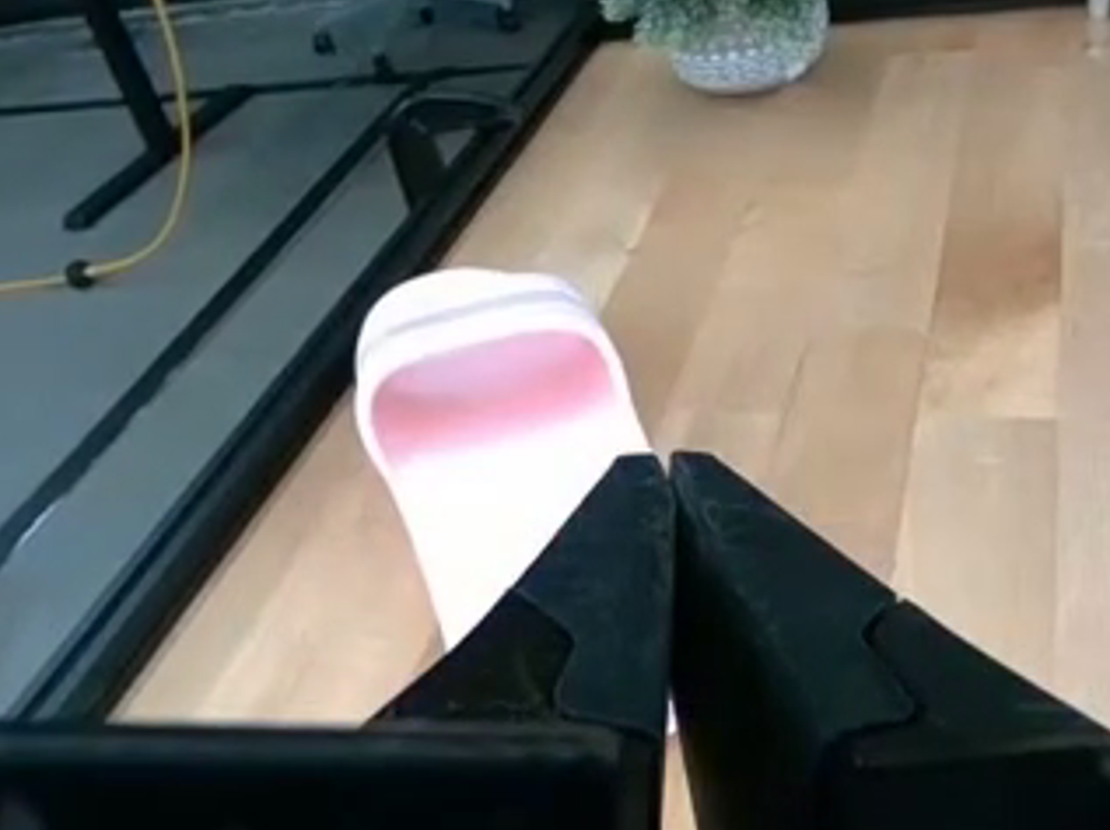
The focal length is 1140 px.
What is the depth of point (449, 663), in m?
0.065
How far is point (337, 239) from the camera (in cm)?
254.2
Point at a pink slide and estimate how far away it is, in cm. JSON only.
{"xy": [495, 397], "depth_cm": 43.0}
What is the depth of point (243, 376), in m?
2.183
